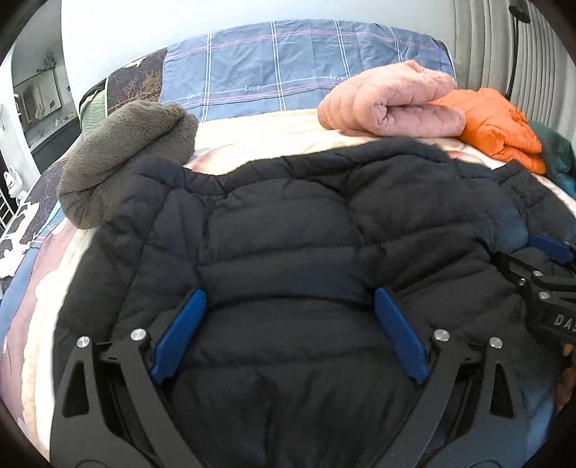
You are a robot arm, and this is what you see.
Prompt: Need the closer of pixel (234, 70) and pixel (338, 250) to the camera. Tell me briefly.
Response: Pixel (338, 250).

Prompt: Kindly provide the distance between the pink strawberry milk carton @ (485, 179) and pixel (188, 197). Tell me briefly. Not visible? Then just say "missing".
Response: missing

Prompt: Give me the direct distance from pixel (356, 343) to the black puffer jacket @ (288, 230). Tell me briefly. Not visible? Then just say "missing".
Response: ~6.8 cm

